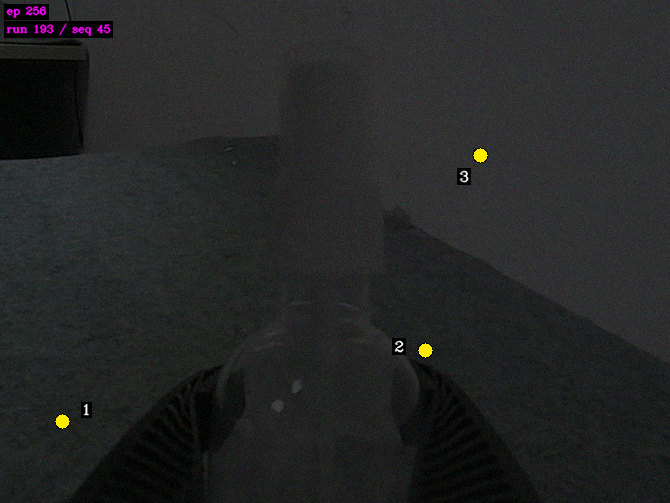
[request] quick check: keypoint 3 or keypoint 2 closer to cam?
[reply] keypoint 2
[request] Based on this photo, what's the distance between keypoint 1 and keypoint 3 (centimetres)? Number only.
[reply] 37.7
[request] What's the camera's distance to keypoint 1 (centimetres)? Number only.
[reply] 26.2
